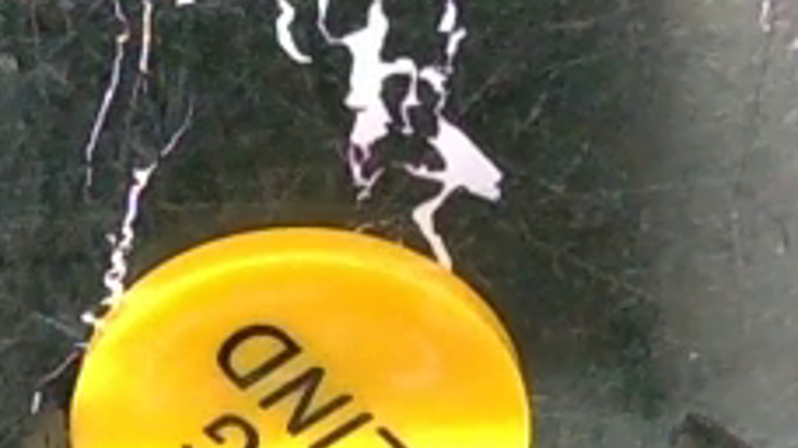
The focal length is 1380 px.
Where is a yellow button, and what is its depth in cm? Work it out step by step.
Pixel: (295, 421)
Opposite edges: (71, 416), (526, 416)
Span in pixels = 526 - 71 = 455 px
Actual span ~ 4.8 cm
Depth = focal length * actual span / span in pixels = 1380 * 4.8 / 455 = 14.6 cm
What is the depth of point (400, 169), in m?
0.14
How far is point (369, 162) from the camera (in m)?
0.14
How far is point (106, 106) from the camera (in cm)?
13.2
